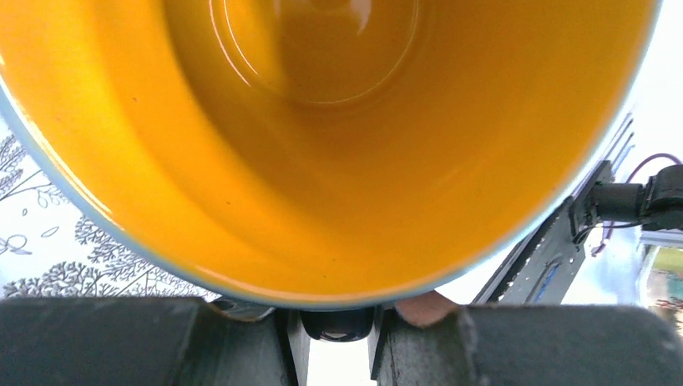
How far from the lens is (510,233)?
0.06 meters

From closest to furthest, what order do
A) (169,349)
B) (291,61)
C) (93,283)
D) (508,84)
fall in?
(169,349), (508,84), (291,61), (93,283)

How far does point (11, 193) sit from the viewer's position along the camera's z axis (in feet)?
0.47

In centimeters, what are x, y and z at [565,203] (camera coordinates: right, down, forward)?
(33.3, 1.5, 52.6)

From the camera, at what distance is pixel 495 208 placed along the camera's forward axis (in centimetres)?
6.7

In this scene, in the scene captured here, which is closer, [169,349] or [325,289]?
[169,349]

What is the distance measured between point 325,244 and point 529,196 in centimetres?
4.1

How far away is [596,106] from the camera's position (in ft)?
0.20

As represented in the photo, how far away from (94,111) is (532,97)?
87 millimetres

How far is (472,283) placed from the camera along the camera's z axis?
1.203 feet

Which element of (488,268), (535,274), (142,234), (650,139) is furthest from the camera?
(650,139)

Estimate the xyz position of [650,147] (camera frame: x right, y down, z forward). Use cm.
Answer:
(66.4, -9.9, 75.6)

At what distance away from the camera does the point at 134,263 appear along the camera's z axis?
0.565 ft

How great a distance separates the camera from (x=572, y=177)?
0.06 m

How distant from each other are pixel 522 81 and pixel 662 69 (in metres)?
0.88

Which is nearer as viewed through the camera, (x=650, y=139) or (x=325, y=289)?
(x=325, y=289)

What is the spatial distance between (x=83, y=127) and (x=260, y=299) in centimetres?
4.4

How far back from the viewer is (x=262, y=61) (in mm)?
134

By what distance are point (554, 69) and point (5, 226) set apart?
195mm

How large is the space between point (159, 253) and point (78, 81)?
3.7cm

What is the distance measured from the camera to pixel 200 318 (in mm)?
39

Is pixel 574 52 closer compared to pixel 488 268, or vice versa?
pixel 574 52

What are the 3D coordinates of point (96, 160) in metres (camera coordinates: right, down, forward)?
(-0.043, -0.006, 0.062)
